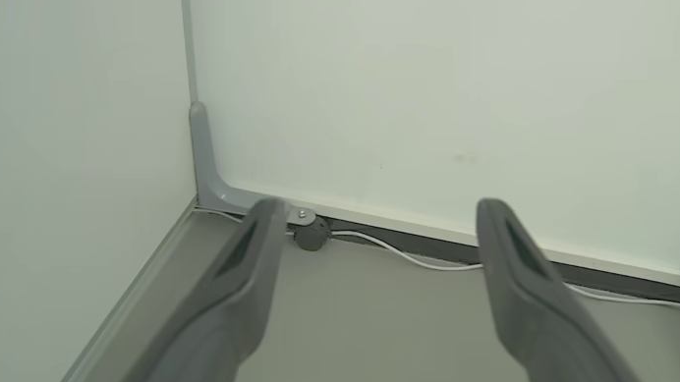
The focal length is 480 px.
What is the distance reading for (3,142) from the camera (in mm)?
359

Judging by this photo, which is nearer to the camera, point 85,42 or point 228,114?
point 85,42

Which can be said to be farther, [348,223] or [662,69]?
[348,223]

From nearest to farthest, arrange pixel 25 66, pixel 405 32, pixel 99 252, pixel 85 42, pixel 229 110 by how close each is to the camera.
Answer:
pixel 25 66 < pixel 85 42 < pixel 99 252 < pixel 405 32 < pixel 229 110

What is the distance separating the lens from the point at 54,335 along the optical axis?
457 millimetres

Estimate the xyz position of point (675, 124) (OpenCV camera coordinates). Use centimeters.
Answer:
(43.6, -8.7, 59.4)

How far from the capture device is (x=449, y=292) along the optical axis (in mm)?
714

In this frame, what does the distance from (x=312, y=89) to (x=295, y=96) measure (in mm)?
28

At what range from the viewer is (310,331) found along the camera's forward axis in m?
0.637

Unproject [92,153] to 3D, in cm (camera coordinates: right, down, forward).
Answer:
(-23.8, -3.6, 46.9)

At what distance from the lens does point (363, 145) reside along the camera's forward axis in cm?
69.0

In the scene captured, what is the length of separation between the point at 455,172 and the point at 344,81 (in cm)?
20.7

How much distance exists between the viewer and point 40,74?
384 millimetres

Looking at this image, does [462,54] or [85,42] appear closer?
[85,42]

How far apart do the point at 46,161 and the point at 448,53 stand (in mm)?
452

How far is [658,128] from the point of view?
1.972 feet

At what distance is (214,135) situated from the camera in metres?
0.718

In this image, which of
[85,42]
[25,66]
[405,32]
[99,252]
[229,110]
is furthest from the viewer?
[229,110]

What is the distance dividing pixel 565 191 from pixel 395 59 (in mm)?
314

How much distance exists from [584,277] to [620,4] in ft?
1.355

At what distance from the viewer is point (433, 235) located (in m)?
0.741

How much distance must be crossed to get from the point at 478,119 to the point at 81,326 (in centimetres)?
52.7

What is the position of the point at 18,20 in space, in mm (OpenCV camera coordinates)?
(-233, -124, 350)
